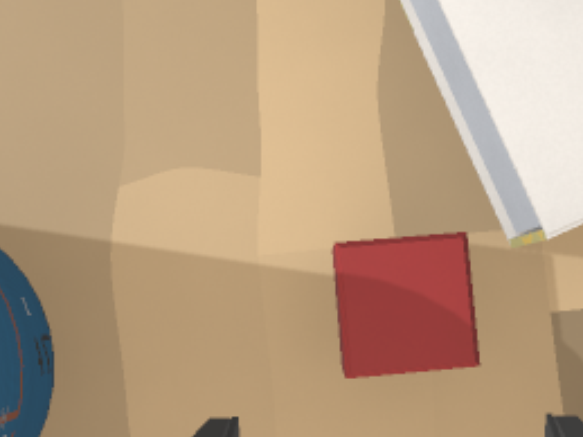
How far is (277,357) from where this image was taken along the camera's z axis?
0.548ft

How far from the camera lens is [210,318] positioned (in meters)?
0.168

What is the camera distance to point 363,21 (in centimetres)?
17.4

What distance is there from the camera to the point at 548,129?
0.142 m

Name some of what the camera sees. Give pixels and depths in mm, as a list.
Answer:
- block [406, 305]: 143 mm

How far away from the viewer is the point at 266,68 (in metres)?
0.173

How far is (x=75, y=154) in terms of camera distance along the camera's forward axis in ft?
0.566

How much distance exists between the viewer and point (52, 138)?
17.3 centimetres

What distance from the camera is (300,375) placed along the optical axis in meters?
0.167
